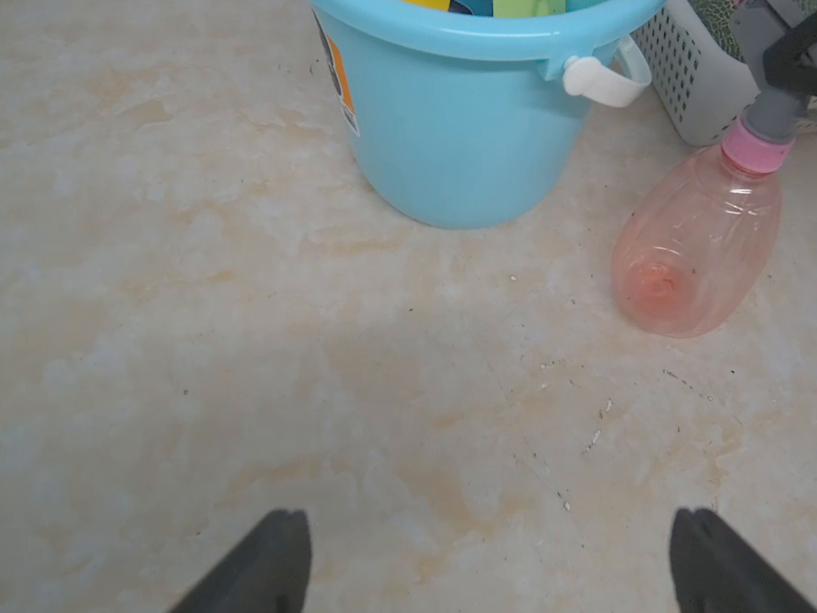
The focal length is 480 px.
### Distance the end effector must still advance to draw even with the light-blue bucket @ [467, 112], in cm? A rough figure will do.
18 centimeters

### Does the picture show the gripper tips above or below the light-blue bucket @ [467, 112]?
below

